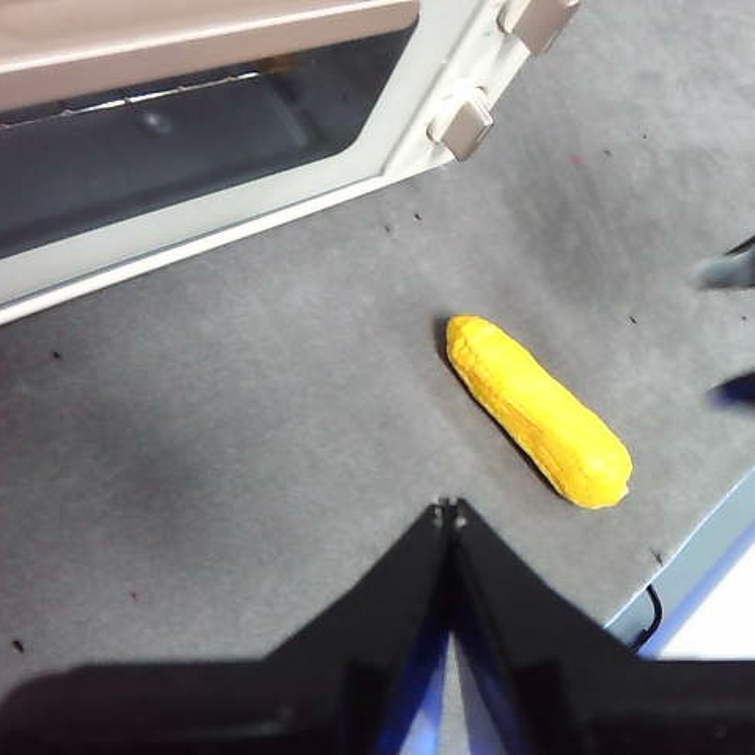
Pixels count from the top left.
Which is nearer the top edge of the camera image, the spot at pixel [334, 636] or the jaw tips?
The jaw tips
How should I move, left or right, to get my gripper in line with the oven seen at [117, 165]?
Left
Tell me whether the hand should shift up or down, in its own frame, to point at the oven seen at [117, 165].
Up
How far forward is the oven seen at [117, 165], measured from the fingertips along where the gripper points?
About 18.9 centimeters
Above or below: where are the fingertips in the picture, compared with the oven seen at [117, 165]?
Below
